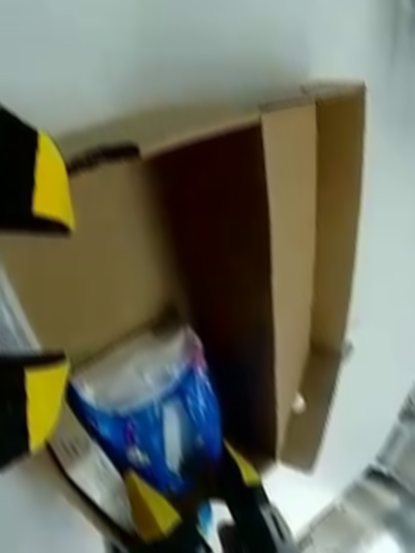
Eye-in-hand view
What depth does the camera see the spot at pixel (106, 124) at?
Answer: 20.8 centimeters
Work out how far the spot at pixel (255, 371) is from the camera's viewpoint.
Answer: 26.5 centimeters
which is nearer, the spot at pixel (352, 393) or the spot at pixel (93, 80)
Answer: the spot at pixel (93, 80)
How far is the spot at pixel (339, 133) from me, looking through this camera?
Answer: 28.2 centimeters
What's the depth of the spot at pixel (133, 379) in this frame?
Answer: 24.7 centimeters
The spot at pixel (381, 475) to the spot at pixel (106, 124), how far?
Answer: 333.3 centimeters
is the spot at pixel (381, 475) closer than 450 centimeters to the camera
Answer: yes
